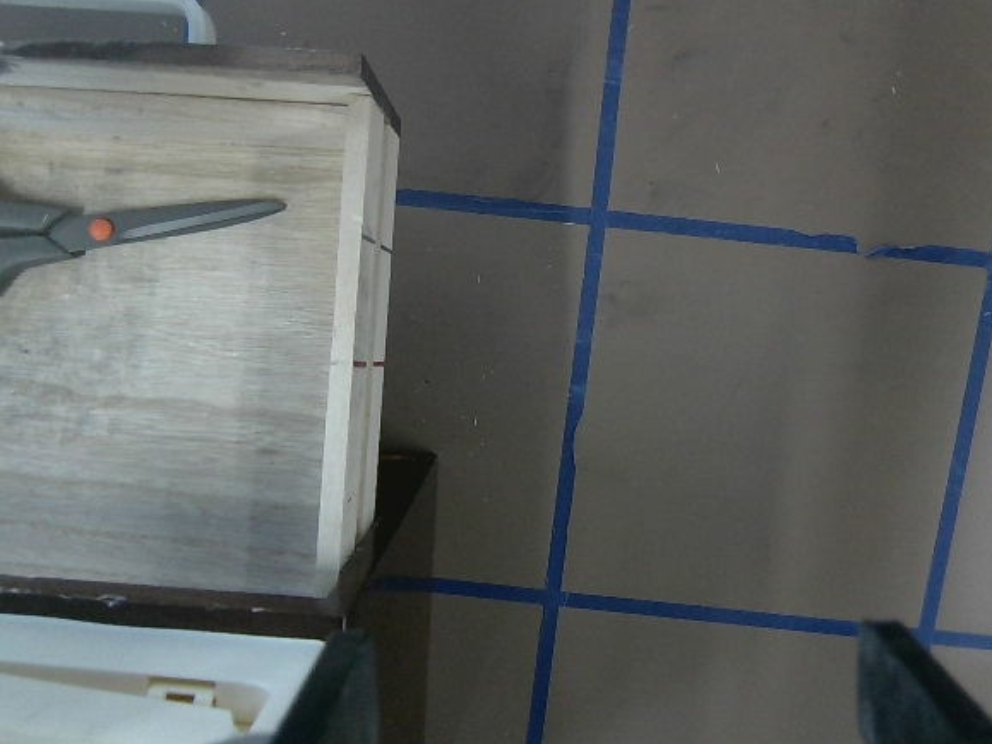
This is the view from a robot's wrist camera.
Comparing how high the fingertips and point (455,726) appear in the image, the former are higher.
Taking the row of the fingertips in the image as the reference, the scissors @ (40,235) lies above it.
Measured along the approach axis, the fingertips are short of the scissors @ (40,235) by 0.206 m.
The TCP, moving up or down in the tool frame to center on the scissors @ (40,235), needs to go 0.090 m up.
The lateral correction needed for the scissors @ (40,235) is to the left.
